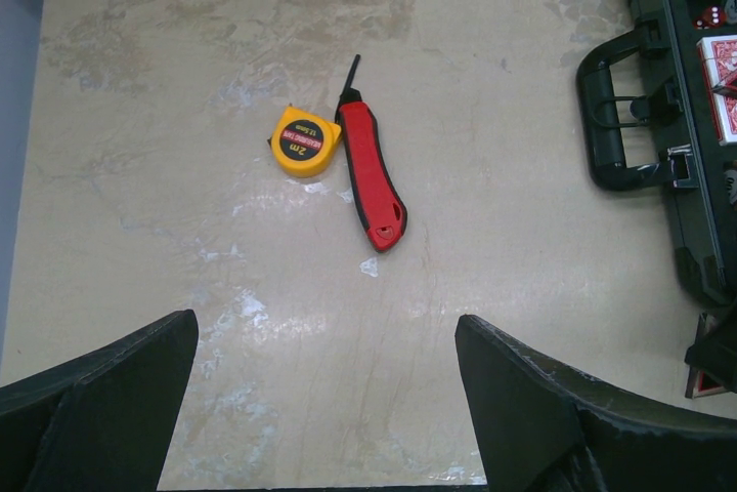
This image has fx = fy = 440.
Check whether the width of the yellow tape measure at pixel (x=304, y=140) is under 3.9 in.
Yes.
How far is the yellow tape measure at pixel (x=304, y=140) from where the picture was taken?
About 39.7 cm.
